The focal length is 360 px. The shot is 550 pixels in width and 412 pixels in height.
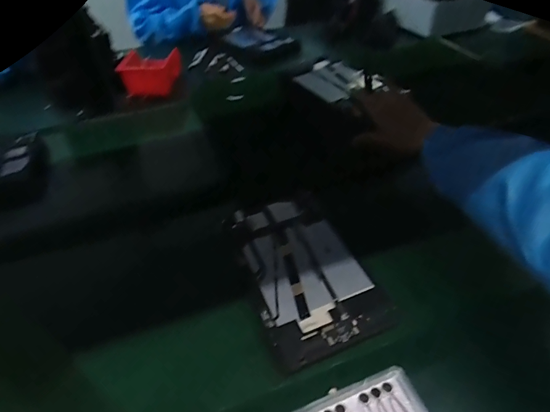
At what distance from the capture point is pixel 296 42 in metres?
0.988

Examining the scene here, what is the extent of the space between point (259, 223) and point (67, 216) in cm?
36.8

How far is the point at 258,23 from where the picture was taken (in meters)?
1.143

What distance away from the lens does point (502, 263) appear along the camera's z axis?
50.8 cm

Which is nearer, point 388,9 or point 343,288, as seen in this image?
point 343,288

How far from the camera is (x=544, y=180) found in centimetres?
34.7

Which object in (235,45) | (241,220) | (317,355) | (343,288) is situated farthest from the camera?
(235,45)

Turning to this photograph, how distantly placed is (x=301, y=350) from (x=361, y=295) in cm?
10.2

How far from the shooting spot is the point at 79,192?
676 mm

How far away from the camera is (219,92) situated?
804 mm

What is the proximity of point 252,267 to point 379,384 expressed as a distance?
206mm

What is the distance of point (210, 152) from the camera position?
0.757 metres

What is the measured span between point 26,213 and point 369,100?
24.39 inches

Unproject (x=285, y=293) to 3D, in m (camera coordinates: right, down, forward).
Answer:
(0.012, 0.106, 0.441)

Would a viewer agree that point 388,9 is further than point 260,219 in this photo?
Yes

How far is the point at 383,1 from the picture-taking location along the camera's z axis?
41.58 inches

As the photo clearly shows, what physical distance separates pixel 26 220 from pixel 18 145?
6.29 inches

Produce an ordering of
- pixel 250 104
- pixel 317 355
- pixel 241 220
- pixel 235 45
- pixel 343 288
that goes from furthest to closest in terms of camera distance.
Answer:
pixel 235 45 > pixel 250 104 > pixel 241 220 > pixel 343 288 > pixel 317 355

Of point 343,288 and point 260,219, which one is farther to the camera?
point 260,219

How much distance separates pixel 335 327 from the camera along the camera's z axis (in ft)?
1.342

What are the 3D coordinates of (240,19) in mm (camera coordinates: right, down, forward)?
(-112, -611, 1195)

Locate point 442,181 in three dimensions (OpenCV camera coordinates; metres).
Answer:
(0.264, -0.039, 0.576)

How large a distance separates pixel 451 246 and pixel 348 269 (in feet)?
0.587
